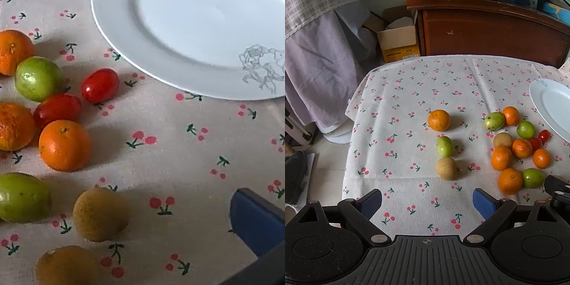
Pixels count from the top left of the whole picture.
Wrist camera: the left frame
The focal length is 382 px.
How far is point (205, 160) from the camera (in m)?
0.217
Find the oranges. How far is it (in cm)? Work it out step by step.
Position in the image: (65, 144)
Endpoints: (38, 146), (91, 146)
Span in the image = 91 - 38 = 53 px
Physical span: about 3.0 cm
Depth = focal length * physical span / span in the image = 382 * 3.0 / 53 = 21.6 cm
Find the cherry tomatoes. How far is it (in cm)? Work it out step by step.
Position in the image: (99, 85)
Endpoints: (81, 95), (118, 77)
Span in the image = sqrt((118 - 81)^2 + (95 - 77)^2) = 41 px
Physical span: about 2.6 cm
Depth = focal length * physical span / span in the image = 382 * 2.6 / 41 = 24.2 cm
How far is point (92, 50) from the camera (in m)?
0.278
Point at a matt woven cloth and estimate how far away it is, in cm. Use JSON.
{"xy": [215, 218], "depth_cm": 19.5}
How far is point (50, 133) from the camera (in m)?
0.208
